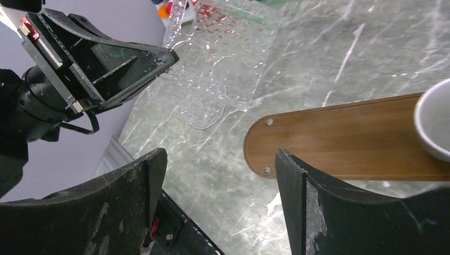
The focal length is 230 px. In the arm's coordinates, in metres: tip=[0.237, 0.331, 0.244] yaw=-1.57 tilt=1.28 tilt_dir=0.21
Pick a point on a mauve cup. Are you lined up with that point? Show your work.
Mauve cup: at (432, 111)
Where the gripper would land if it went straight down: (318, 185)
Offset right in the picture ≈ 0.131 m
Offset up in the picture ≈ 0.050 m
Picture right, in the arm's axes = (cos(yaw), sin(yaw)) = (cos(-1.57), sin(-1.57)) = (0.001, -1.000)
Picture up, in the arm's axes = (-sin(yaw), cos(yaw)) = (1.000, 0.001)
Move = offset right * picture right + offset up * picture up = 0.131 * (0.001, -1.000) + 0.050 * (1.000, 0.001) = (0.050, -0.131) m
Target = tip + move = (0.237, 0.331) + (0.050, -0.131) = (0.287, 0.200) m
Length of the move = sqrt(0.050^2 + (-0.131)^2) = 0.140 m
Lined up (within 0.02 m)? 0.140 >= 0.02, so no
